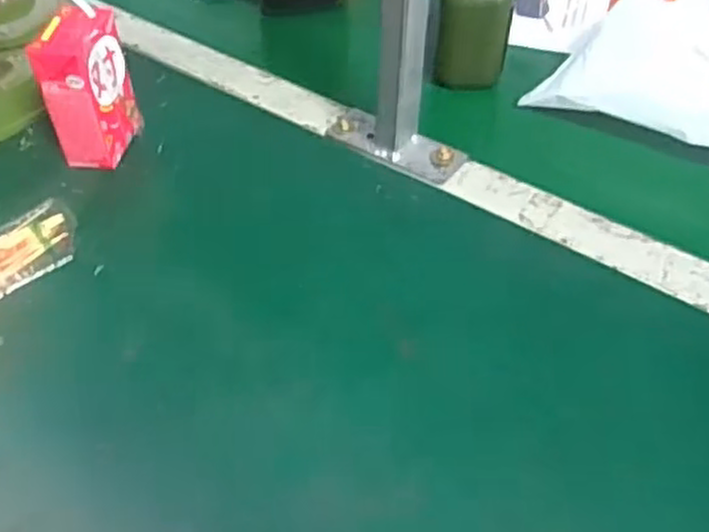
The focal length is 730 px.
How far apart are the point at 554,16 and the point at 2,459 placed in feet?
1.865

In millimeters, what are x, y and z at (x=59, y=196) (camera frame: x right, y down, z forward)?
(-227, -53, 542)

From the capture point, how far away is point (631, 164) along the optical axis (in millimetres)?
640

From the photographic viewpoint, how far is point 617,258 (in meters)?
0.499

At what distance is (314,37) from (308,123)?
0.837 feet

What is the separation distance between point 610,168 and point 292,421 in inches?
14.66

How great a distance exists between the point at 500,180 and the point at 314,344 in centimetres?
18.9

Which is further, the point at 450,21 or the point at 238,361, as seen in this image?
the point at 450,21

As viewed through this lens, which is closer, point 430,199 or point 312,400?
point 312,400

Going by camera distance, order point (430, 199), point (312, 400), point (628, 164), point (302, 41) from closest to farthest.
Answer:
1. point (312, 400)
2. point (430, 199)
3. point (628, 164)
4. point (302, 41)

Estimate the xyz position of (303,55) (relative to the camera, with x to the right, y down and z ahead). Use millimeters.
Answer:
(-59, -240, 833)

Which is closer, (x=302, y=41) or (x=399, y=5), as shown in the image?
(x=399, y=5)

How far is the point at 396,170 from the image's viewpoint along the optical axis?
55.7 centimetres

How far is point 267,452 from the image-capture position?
0.435 m

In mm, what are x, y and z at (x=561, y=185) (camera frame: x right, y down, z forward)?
(183, -72, 679)

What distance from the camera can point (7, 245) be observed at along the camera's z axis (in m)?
0.506

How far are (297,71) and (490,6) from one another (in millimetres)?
330

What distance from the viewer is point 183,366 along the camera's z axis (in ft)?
1.528

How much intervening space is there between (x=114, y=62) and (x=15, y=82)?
0.125m

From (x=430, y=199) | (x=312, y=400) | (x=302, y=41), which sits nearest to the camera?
(x=312, y=400)

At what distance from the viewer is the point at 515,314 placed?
0.474 m

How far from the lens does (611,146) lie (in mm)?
646

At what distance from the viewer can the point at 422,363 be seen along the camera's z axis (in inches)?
18.28
